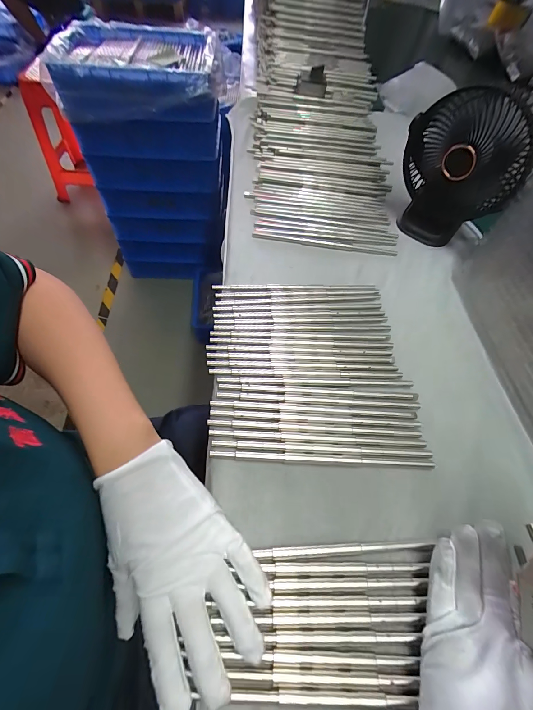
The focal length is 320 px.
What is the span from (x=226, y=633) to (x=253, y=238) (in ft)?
1.447

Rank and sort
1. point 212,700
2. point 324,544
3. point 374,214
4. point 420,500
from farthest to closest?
point 374,214, point 420,500, point 324,544, point 212,700

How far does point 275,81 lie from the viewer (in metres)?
0.676

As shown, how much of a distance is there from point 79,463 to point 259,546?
0.155m

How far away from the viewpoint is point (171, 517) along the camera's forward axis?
0.234 m

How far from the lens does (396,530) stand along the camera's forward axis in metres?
0.275

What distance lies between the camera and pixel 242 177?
55.0 centimetres

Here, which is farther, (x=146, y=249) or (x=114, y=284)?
(x=114, y=284)

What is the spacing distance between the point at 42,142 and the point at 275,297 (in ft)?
5.639

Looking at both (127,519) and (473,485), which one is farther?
(473,485)

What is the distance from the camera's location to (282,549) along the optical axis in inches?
10.15

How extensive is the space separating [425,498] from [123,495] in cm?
25.9

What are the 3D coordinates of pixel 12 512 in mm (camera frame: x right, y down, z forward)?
(-144, 89, 180)

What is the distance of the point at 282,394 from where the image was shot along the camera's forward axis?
33.1 cm

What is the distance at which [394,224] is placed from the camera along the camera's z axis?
50.2 centimetres

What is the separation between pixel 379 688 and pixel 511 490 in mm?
200

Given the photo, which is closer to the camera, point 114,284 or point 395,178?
point 395,178

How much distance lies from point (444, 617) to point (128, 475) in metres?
0.245

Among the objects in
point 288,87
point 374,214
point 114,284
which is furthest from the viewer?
point 114,284

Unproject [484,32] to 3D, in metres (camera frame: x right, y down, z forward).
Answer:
(0.617, -0.915, 0.902)

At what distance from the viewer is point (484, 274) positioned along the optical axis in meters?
0.397

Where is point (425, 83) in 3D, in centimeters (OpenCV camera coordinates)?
(32.4, -55.2, 64.6)

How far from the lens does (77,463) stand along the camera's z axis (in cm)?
23.7
